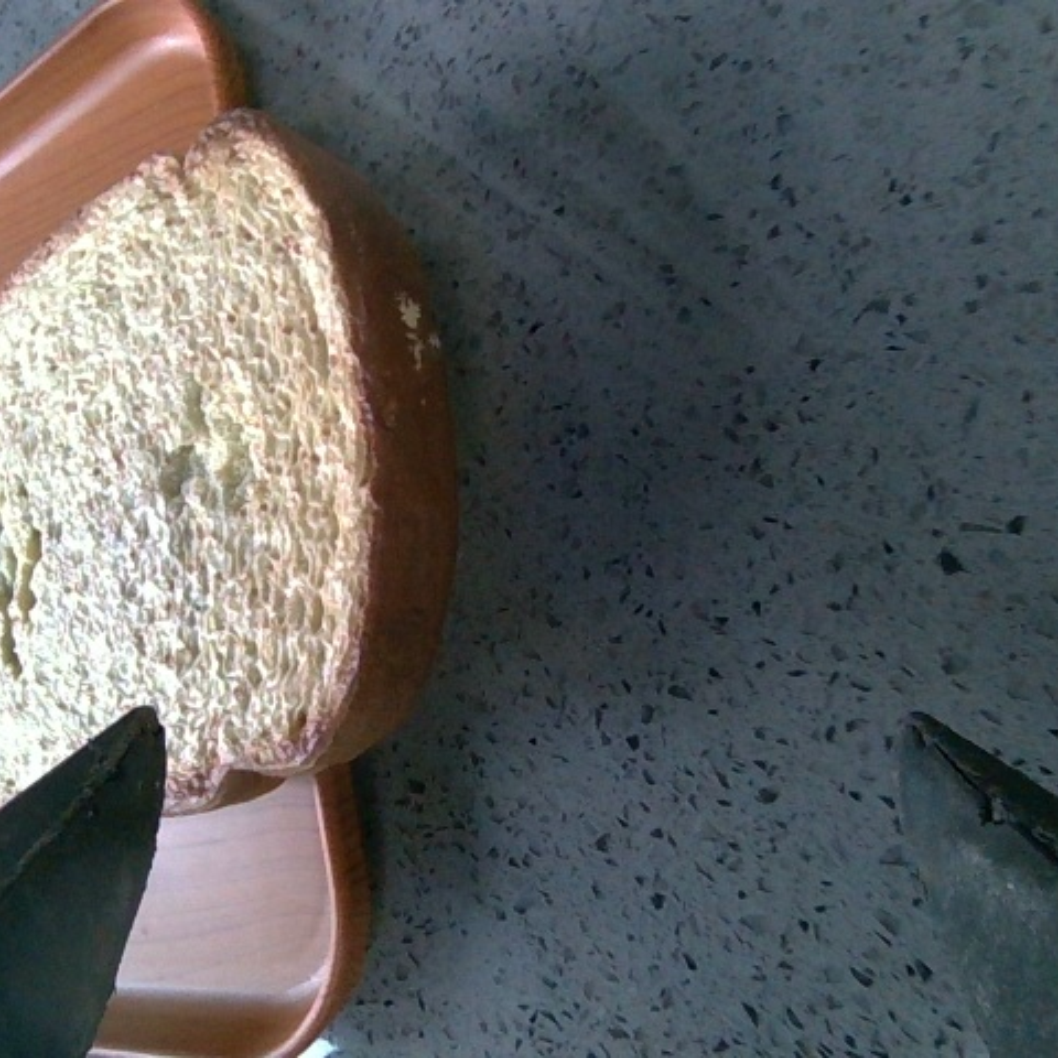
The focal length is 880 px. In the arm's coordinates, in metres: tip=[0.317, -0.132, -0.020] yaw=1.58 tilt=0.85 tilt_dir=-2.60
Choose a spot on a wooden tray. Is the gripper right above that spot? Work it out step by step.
Wooden tray: at (243, 957)
Going straight down, the gripper lands at: (638, 728)
Gap right in the image ≈ -0.084 m
Gap up in the image ≈ -0.048 m
Image right, in the arm's axes = (cos(yaw), sin(yaw)) = (cos(1.58), sin(1.58)) = (-0.009, 1.000)
Image up, in the arm's axes = (-sin(yaw), cos(yaw)) = (-1.000, -0.009)
Move = gap right · image right + gap up · image up = -0.084 · (-0.009, 1.000) + (-0.048) · (-1.000, -0.009) = (0.049, -0.084) m
New position = tip + move = (0.317, -0.132) + (0.049, -0.084) = (0.366, -0.216) m
Length of the move = √(0.049² + (-0.084)²) = 0.097 m
Lined up (within 0.02 m)? 0.097 ≥ 0.02, so no
